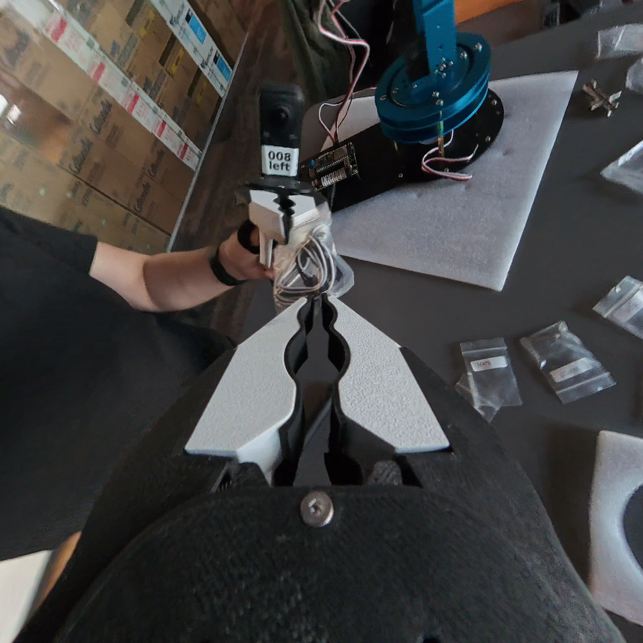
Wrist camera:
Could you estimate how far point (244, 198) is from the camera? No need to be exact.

~9 inches

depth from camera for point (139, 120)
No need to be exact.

~85 inches

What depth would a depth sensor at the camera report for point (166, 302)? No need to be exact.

~16 inches

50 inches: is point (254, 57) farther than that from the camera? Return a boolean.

true

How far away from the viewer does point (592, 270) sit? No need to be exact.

~10 inches

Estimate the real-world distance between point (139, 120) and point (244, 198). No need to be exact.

~111 inches

